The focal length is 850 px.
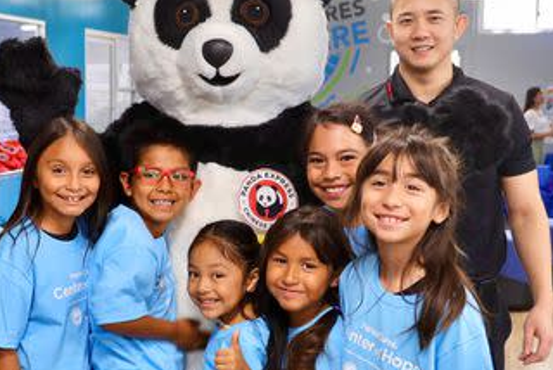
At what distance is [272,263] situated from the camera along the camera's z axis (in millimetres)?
1401

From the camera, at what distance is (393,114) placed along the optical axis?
71.0 inches

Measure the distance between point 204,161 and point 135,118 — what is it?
0.18 meters

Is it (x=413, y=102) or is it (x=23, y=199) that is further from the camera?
(x=413, y=102)

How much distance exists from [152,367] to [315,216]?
0.40 meters

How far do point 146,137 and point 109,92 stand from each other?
887 cm

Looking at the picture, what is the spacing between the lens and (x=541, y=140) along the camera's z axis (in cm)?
978

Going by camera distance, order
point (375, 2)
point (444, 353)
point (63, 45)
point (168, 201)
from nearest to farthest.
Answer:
point (444, 353) → point (168, 201) → point (63, 45) → point (375, 2)

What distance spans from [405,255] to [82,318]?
0.58 metres

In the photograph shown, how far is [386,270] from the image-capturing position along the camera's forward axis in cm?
137

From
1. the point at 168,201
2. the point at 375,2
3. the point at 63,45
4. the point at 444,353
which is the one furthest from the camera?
the point at 375,2

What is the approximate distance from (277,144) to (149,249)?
0.38 metres

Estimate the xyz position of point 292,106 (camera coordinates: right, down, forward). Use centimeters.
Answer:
(3, -16, 177)

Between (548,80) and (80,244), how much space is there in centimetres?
1056

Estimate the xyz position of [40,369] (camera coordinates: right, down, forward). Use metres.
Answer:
(-0.41, 0.32, 1.46)

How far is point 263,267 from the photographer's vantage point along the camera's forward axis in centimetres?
142

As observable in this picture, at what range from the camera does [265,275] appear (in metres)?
1.42

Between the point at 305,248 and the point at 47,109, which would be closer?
the point at 305,248

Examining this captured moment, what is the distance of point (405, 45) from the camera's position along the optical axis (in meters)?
1.83

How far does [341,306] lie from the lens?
1.41m

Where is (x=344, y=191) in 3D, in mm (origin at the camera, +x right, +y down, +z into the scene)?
(122, 12, 1580)

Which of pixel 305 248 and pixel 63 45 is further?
pixel 63 45

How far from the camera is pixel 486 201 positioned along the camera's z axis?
188cm
